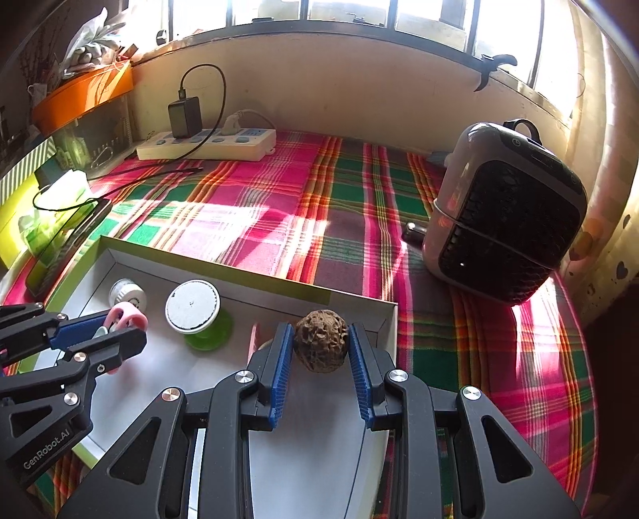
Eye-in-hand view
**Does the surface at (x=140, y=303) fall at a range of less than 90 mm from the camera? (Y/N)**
N

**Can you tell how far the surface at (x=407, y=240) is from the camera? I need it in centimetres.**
21.7 cm

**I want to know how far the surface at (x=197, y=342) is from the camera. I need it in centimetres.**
13.5 cm

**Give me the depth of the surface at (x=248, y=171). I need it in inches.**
11.2 in

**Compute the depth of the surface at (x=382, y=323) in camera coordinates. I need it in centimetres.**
14.2 cm

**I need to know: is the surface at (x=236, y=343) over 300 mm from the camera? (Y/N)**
N

